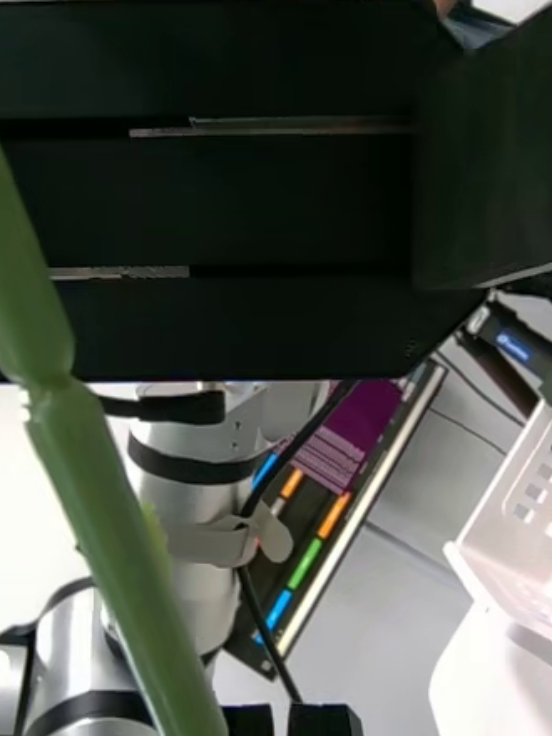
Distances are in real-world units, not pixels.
The distance from the spot at pixel 393,218 to the spot at pixel 228,673 is 247 cm.
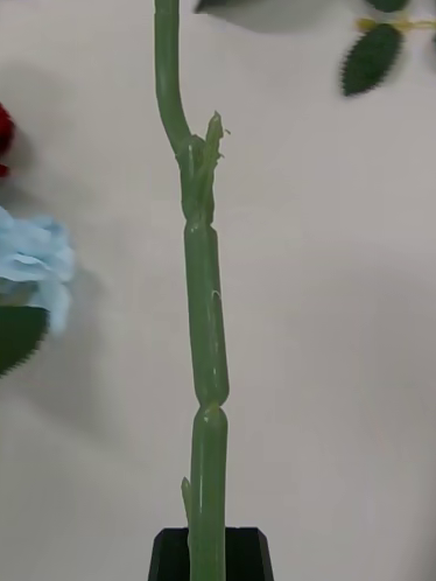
The distance from the spot at pixel 254,322 to the spot at pixel 131,286 is 9 cm.
